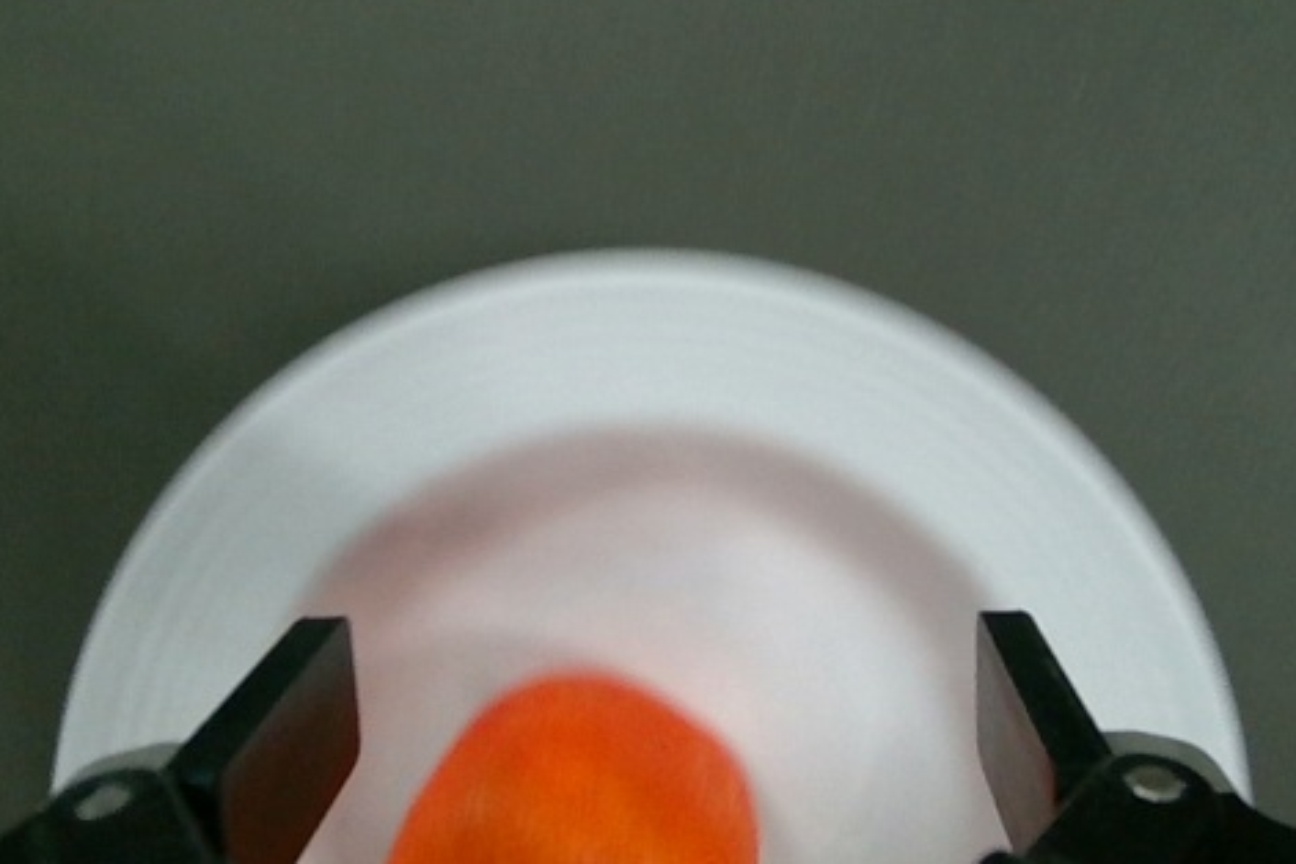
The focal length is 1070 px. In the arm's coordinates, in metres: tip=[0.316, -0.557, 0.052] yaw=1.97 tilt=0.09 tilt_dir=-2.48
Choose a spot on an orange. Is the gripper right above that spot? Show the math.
Orange: pixel (570, 810)
Going straight down, the gripper lands at: (693, 586)
Gap right in the image ≈ -0.017 m
Gap up in the image ≈ -0.023 m
Image right, in the arm's axes = (cos(yaw), sin(yaw)) = (cos(1.97), sin(1.97)) = (-0.389, 0.921)
Image up, in the arm's axes = (-sin(yaw), cos(yaw)) = (-0.921, -0.389)
Move = gap right * image right + gap up * image up = -0.017 * (-0.389, 0.921) + (-0.023) * (-0.921, -0.389) = (0.028, -0.007) m
Goal = tip + move = (0.316, -0.557) + (0.028, -0.007) = (0.344, -0.564) m
Length of the move = sqrt(0.028^2 + (-0.007)^2) = 0.029 m
Lined up (within 0.02 m)? 0.029 >= 0.02, so no
